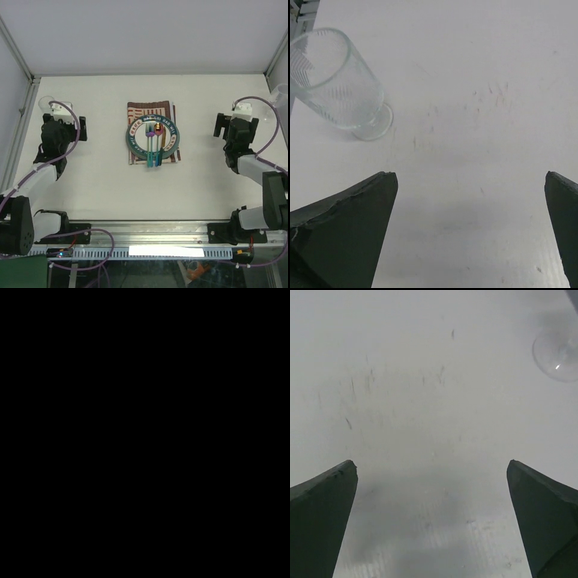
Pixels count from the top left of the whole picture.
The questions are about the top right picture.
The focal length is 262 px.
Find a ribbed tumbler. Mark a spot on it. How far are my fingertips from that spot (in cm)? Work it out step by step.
Where the fingertips would meet: at (468, 178), depth: about 14.9 cm
Ribbed tumbler: at (332, 84), depth: about 21.3 cm
Ahead = object depth - fingertip depth = 21.3 - 14.9 = 6.4 cm
Right of the fingertips: about -11.2 cm
Down from the fingertips: about -6.9 cm
Distance = sqrt(ahead^2 + right^2 + down^2) = sqrt(6.4^2 + (-11.2)^2 + (-6.9)^2) = 14.6 cm
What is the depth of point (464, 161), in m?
0.287
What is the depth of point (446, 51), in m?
0.351
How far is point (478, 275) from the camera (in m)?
0.242
